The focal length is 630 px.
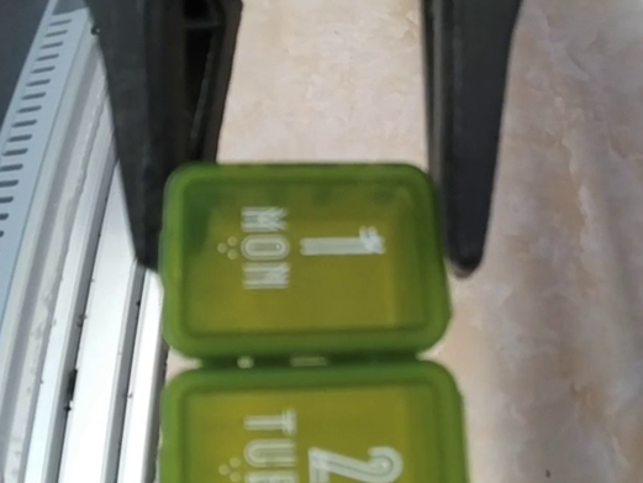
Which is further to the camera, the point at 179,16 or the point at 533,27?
the point at 533,27

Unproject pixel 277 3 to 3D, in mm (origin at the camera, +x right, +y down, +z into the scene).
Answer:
(-27, -146, 371)

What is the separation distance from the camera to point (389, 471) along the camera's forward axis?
7.9cm

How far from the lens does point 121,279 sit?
29.6 centimetres

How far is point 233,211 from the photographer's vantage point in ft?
0.287

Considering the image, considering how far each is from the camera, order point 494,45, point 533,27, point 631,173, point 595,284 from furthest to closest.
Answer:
point 533,27, point 631,173, point 595,284, point 494,45

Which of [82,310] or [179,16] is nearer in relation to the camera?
[179,16]

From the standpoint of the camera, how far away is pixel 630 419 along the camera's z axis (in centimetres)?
23.2

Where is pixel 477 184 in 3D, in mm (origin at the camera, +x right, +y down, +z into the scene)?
(22, -8, 89)

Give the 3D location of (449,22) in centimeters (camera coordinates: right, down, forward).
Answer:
(1.8, -3.1, 8.6)

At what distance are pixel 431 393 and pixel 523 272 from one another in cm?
20.0

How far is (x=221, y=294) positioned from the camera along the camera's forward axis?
0.083 metres

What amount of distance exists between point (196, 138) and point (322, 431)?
59 mm

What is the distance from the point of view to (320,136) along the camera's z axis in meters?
0.319

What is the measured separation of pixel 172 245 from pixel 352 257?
0.025 m

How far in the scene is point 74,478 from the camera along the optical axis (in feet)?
0.836

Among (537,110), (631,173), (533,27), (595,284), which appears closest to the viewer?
(595,284)

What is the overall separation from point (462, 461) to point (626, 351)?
19.7 centimetres

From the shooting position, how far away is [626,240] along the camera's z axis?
0.267 m

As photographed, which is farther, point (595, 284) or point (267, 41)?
point (267, 41)

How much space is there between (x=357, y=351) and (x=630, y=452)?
196 millimetres

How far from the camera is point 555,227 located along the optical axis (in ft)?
0.902
